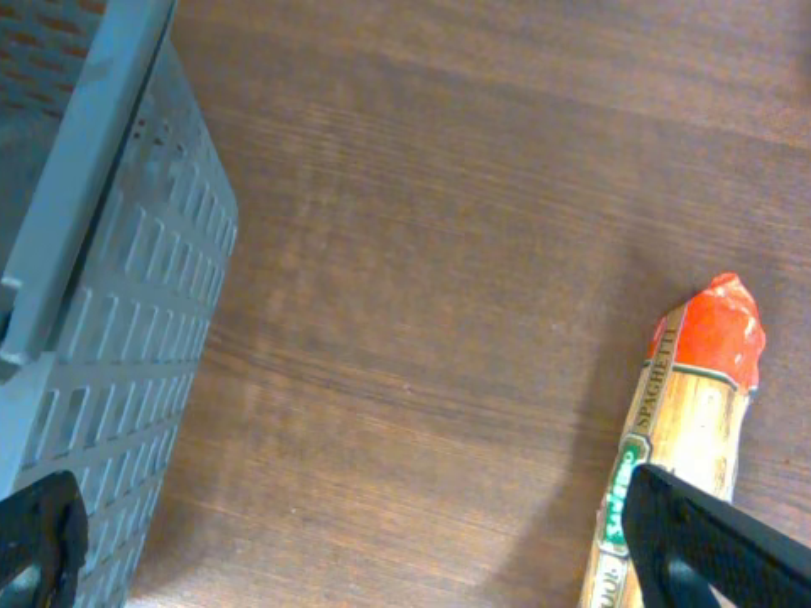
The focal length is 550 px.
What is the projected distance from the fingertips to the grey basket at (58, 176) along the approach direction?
73 millimeters
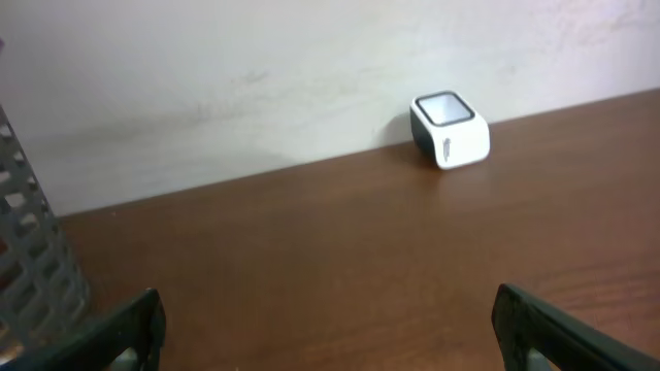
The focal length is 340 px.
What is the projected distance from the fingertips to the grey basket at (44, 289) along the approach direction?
141 millimeters
